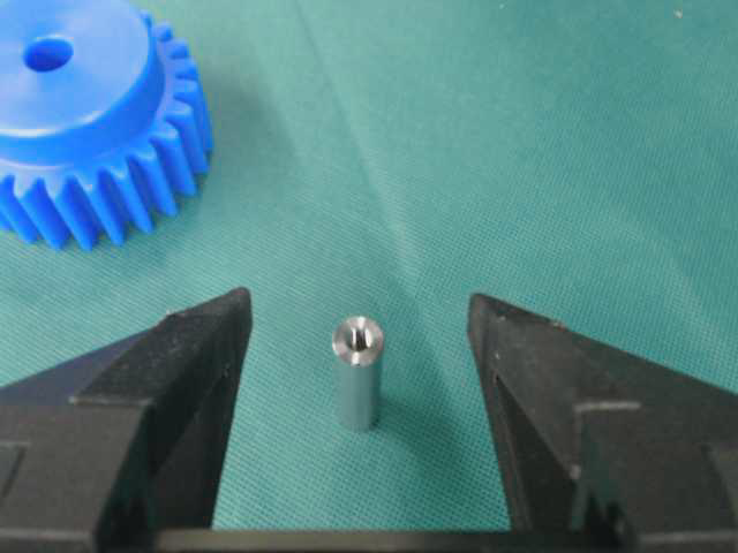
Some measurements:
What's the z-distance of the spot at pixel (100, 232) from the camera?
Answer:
Approximately 236 millimeters.
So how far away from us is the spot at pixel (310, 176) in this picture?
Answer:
Its depth is about 248 millimeters.
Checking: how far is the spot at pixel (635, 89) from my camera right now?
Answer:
Roughly 268 millimeters.
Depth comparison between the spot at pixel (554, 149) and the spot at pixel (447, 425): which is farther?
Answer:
Probably the spot at pixel (554, 149).
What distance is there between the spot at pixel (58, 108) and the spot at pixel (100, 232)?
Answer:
That's roughly 44 millimeters.
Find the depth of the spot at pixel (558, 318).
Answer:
That's 223 millimeters.
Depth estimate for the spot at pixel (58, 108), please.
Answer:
Looks like 205 millimeters.
